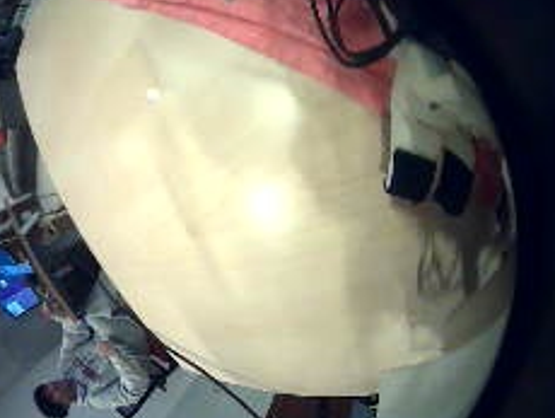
Need the closer of pixel (51, 361) and pixel (322, 192) to the camera. Answer: pixel (322, 192)
What's the spatial distance between pixel (85, 153) and pixel (322, 192), in inches? Answer: 7.7 inches
How much distance separates the camera from pixel (174, 209), in inches? Answer: 4.3 inches
Guess how far pixel (273, 240) is from the lens. I need it in inches. Answer: 4.1 inches
What depth would a depth sensor at the camera report for pixel (237, 225), in inches? Answer: 4.2 inches
